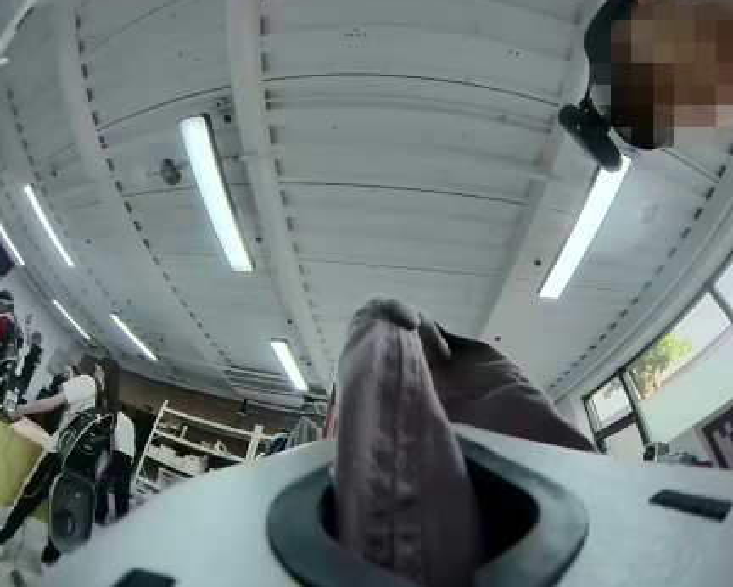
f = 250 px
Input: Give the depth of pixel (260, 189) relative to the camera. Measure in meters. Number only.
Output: 1.74
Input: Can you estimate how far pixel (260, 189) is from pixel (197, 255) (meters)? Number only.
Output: 1.33
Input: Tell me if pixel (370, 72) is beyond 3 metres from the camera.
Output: No.
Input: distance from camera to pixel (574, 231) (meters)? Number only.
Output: 1.31
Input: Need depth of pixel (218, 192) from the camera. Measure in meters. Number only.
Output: 1.57
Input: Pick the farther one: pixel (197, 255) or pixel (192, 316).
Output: pixel (192, 316)
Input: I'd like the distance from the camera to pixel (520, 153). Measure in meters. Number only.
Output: 1.36
